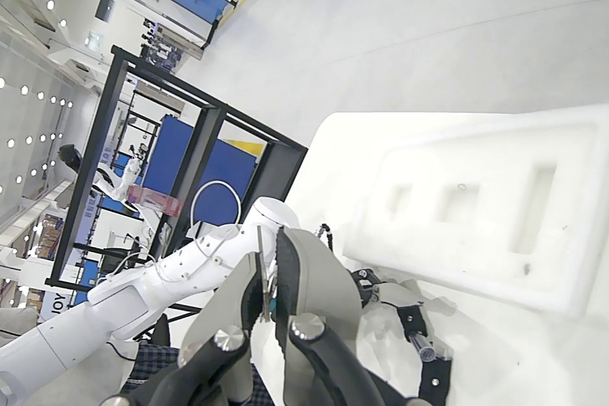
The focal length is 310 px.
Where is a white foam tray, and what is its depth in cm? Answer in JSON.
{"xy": [589, 215], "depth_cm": 26.1}
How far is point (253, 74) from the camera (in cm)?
312.6
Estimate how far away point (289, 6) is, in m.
2.879
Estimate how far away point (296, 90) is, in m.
2.264
